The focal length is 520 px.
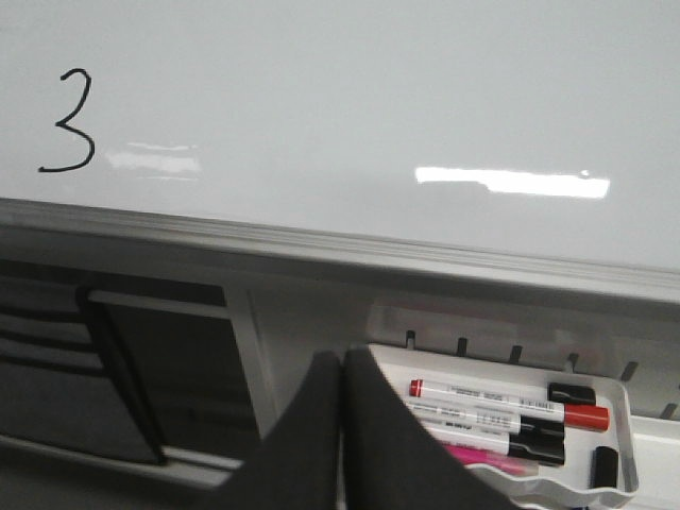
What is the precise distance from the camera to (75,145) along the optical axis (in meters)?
0.348

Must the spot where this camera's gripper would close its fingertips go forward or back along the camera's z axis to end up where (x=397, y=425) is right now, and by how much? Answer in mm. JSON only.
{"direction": "back", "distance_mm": 36}

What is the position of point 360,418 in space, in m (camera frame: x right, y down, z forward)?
(0.003, 0.028, 0.084)

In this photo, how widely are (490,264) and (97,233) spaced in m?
0.251

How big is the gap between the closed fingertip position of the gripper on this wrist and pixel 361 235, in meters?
0.199

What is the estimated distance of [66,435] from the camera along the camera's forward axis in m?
0.632

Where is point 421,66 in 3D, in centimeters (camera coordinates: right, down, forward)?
(4.3, -10.0, 29.4)

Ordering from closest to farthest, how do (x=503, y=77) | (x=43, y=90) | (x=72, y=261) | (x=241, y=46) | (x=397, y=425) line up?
(x=397, y=425)
(x=503, y=77)
(x=241, y=46)
(x=43, y=90)
(x=72, y=261)

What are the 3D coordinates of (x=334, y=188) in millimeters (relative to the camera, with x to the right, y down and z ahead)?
(-6, -33, 313)

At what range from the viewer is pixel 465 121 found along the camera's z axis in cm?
29.2

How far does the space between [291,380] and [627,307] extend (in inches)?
11.56

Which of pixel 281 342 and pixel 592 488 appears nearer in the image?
pixel 592 488

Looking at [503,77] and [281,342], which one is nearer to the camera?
[503,77]

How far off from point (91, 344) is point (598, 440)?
0.439 m

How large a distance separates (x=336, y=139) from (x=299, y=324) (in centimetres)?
17.7

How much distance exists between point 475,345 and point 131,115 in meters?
0.296

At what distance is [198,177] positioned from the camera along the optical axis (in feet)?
1.088

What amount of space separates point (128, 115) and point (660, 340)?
375mm

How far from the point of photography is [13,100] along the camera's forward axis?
1.165ft

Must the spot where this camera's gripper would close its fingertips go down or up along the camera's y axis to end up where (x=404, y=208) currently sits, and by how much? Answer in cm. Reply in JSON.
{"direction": "up", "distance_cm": 5.2}

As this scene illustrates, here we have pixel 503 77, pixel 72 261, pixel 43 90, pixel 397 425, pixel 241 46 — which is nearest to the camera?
pixel 397 425

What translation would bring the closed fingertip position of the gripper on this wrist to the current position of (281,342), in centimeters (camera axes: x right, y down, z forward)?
(-5.5, 5.3, 32.9)

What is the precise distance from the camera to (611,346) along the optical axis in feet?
1.218

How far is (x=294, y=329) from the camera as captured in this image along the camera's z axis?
0.431 m

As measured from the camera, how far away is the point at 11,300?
0.482 metres

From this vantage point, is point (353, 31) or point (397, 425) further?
point (353, 31)

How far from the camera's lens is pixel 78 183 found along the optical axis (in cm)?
35.1
